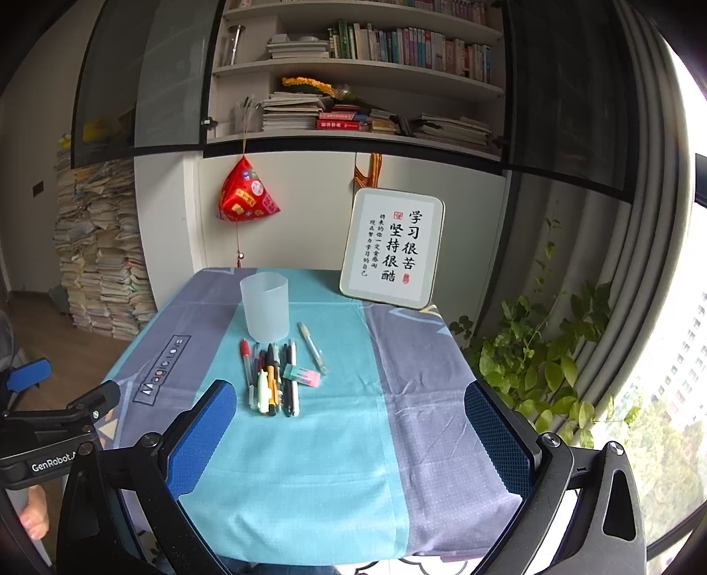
how far between the cup near (264, 304) and the pens near (271, 377)
Use metres. Just the number.
0.111
Where along the depth axis is the cup near (264, 304), counting from the camera in metres? Just the number.
0.392
distance camera the pens near (271, 377)
Use metres. Just the number.
0.341
Let me know the depth of the spot at (123, 322). Use metres. Just the number.
1.057
The spot at (431, 371) is how far from the camera in metres? Just the number.
0.393
Give me the depth of the spot at (426, 417). Use metres. Just the number.
0.315
What is the depth value of the spot at (354, 428) in metres? Just the number.
0.298
Give me the depth of the spot at (478, 132). Use metres. Just the number.
0.789
